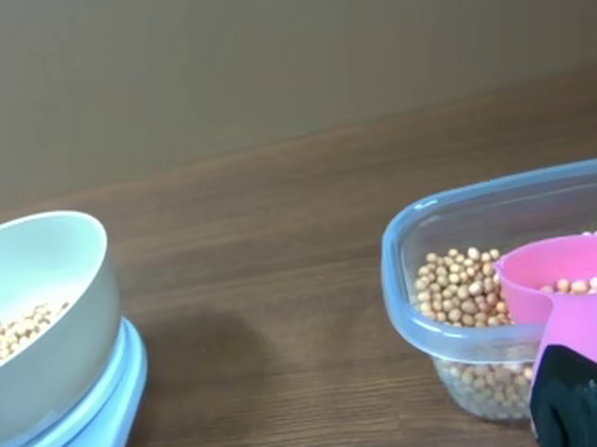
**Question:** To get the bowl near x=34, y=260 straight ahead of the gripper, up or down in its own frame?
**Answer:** Move the gripper down.

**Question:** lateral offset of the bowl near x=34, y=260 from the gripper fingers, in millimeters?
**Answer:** Something like 157 millimeters left.

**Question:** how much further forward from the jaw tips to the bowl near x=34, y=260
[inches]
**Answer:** 10.4 inches along the approach axis.

